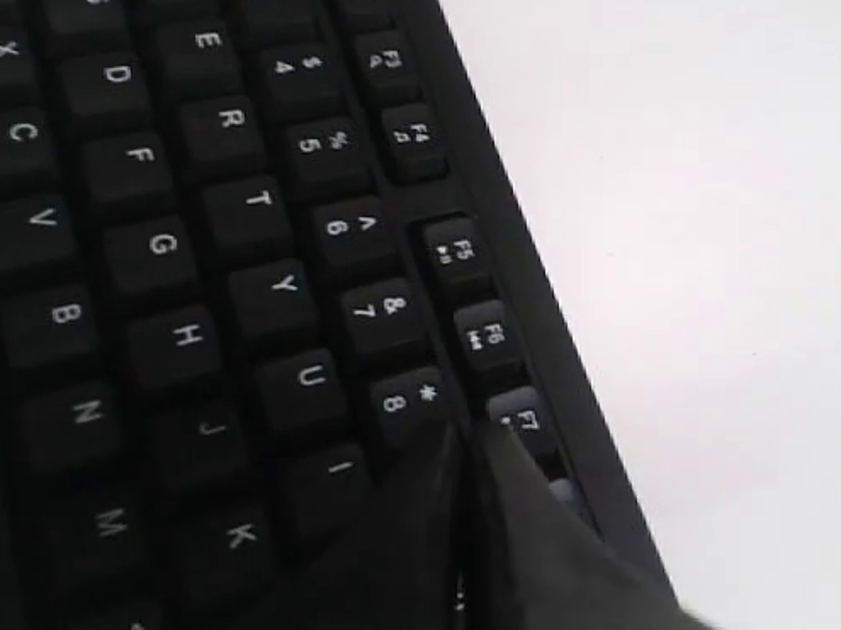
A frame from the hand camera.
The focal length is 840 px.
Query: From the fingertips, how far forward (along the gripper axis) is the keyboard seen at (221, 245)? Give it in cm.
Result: 5.4 centimeters
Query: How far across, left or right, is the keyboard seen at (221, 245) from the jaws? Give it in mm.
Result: 45 millimeters left
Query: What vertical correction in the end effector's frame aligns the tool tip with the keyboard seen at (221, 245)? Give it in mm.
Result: 25 millimeters up
